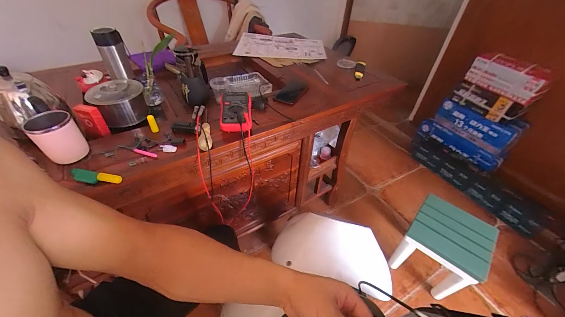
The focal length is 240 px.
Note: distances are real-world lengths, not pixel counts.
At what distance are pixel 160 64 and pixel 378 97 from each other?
2.820ft

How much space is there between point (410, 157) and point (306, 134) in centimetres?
115.3

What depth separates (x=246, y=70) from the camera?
102.2 centimetres

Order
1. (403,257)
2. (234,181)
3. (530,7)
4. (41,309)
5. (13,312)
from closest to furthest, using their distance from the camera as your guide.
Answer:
(13,312) → (41,309) → (234,181) → (403,257) → (530,7)

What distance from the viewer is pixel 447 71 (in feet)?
5.38

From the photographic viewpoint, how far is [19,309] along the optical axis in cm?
18.6

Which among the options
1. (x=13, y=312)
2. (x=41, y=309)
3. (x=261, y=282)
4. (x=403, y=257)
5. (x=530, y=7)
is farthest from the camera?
(x=530, y=7)

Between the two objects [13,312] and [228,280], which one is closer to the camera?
[13,312]

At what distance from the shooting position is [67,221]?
9.08 inches

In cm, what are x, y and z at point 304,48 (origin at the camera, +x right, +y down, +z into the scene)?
(10.7, -54.3, 118.1)

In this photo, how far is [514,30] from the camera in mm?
1300

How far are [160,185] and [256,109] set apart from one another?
34.9 cm

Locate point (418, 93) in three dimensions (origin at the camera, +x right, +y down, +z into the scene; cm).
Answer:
(104.5, -50.5, 184.3)

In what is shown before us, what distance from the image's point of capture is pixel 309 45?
1201mm

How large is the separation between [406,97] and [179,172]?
1.87 m

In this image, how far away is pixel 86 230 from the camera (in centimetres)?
24.5

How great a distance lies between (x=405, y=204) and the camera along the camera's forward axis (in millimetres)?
1369

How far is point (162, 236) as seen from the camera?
1.060 ft

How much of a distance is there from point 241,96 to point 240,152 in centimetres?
19.2

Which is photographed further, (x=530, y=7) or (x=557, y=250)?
(x=530, y=7)

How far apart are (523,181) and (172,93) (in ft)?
5.63

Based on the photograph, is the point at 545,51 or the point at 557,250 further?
the point at 545,51

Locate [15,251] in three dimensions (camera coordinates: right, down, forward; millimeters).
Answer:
(-205, 72, 184)
